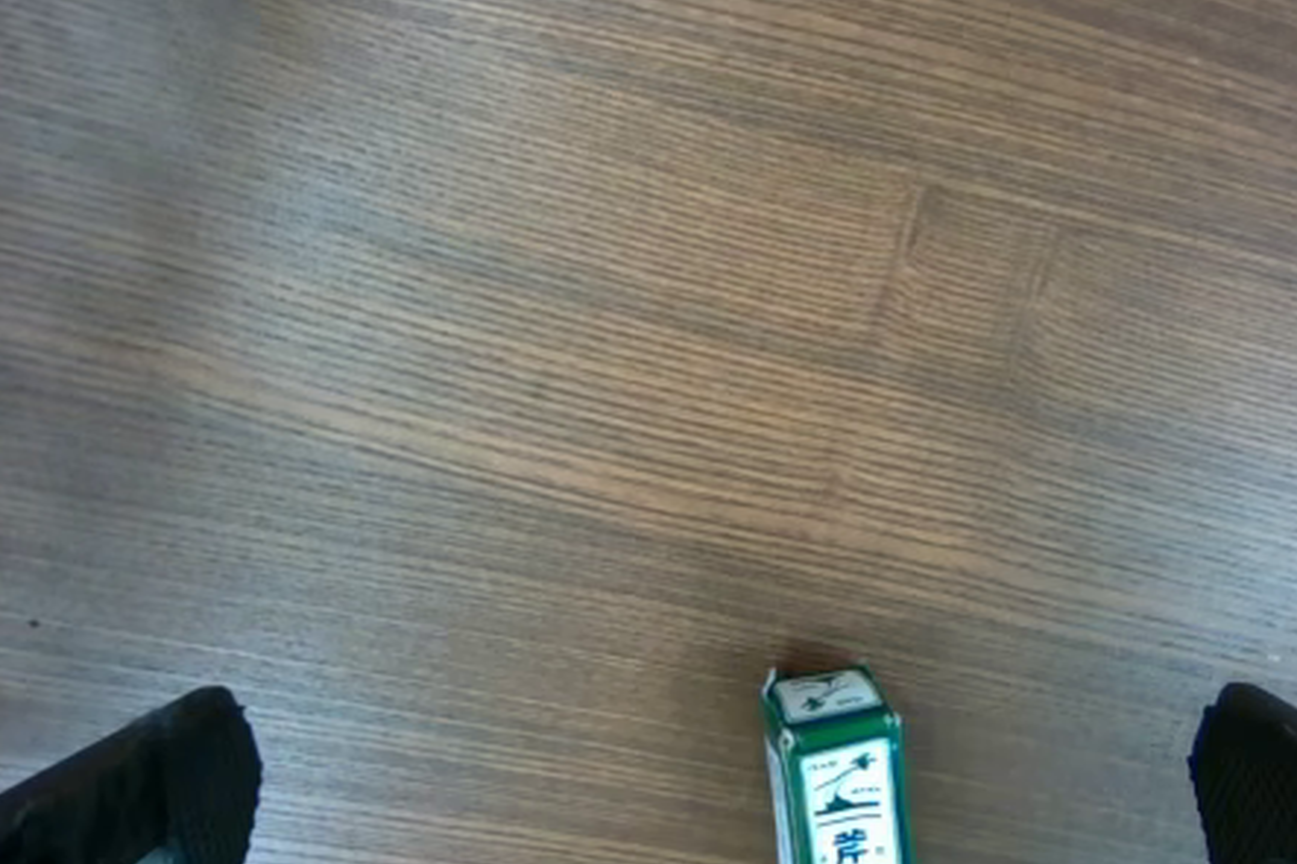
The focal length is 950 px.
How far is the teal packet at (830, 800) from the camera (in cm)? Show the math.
Real size: about 3.1 cm
Edges: (773, 805), (902, 794)
Apparent size = sqrt((902 - 773)^2 + (805 - 794)^2) = 129 px
Depth = focal length * real size / apparent size = 950 * 3.1 / 129 = 22.8 cm
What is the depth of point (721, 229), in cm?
23.3
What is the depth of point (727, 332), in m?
0.236
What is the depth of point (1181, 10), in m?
0.238
